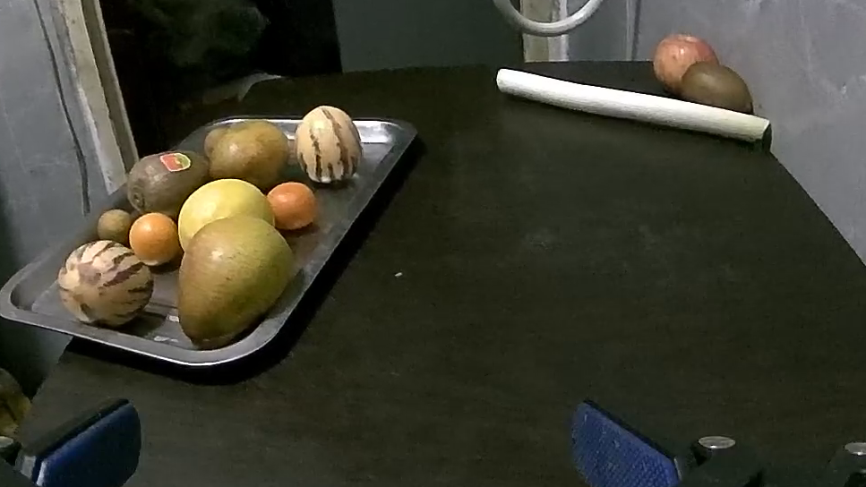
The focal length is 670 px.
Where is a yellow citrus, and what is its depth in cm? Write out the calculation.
Pixel: (226, 206)
Edges: (177, 222), (264, 196)
Size in pixels = √((264 - 177)² + (222 - 196)²) = 91 px
Physical size ≈ 5.4 cm
Distance from the camera = focal length · physical size / size in pixels = 670 · 5.4 / 91 = 39.8 cm
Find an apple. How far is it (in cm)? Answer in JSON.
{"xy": [682, 58], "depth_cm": 54.3}
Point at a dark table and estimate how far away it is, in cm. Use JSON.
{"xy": [573, 297], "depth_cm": 34.6}
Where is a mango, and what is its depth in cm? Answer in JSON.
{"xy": [235, 279], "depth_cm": 32.9}
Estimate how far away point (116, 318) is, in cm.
35.5
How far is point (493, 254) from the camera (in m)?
0.391
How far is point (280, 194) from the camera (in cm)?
43.1
